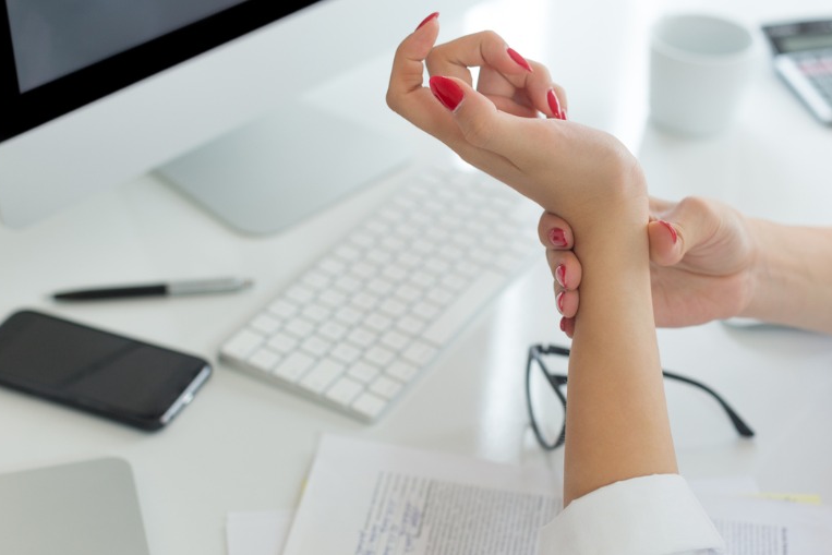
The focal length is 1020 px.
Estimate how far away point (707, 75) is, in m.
1.02
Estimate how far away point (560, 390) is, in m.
0.76
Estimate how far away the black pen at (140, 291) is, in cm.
82.1
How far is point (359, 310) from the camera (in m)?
0.82
